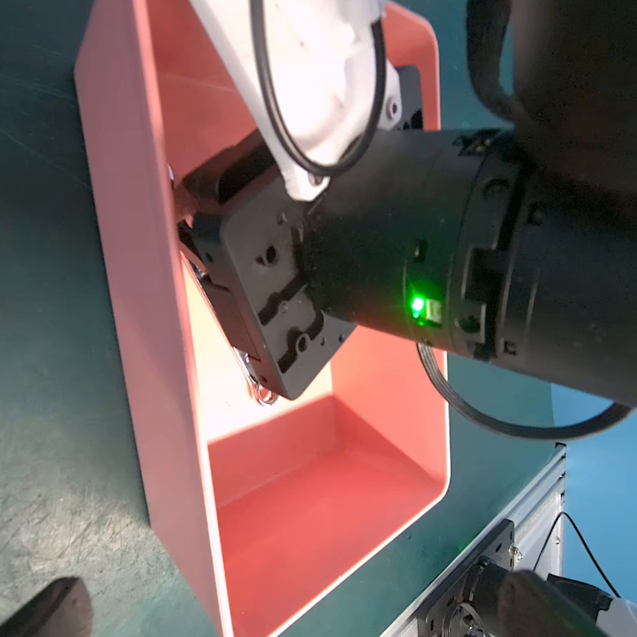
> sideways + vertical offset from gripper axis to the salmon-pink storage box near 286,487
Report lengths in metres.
Left: 0.008 meters; down: 0.113 meters
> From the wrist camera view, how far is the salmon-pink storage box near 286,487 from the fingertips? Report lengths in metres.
Approximately 0.170 meters
